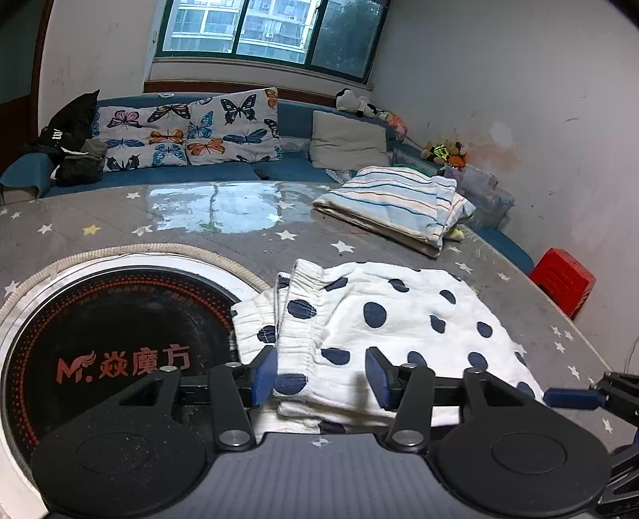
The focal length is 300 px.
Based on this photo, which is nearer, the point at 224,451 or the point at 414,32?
the point at 224,451

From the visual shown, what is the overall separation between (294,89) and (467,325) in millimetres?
2424

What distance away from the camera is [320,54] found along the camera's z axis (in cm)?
221.0

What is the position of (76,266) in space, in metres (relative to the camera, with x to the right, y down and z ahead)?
(-0.258, -0.015, 0.236)

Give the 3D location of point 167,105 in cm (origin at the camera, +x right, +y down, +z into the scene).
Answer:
(-87.0, -98.8, 130.9)

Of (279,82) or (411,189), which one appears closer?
(411,189)

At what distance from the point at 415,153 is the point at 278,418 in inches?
87.86

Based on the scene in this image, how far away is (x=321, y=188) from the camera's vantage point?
0.536 metres

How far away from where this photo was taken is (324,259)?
0.346 meters

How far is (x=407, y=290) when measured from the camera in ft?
0.840

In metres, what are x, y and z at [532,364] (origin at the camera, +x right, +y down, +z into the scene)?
(0.243, 0.097, 0.270)

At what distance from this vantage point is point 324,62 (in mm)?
2275

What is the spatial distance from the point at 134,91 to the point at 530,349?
86.78 inches

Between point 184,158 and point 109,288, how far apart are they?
1.434m

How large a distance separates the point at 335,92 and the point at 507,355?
276.1 cm

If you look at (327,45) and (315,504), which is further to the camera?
(327,45)

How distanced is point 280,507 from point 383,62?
317.9 centimetres

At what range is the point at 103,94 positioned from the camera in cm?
121.5

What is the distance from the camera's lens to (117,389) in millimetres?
160

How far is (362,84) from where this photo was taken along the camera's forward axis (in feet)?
8.140

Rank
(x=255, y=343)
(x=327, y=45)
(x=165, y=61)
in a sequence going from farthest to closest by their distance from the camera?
(x=327, y=45)
(x=165, y=61)
(x=255, y=343)

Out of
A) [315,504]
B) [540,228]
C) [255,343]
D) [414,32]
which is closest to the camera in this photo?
[315,504]

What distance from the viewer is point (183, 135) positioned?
1.410m
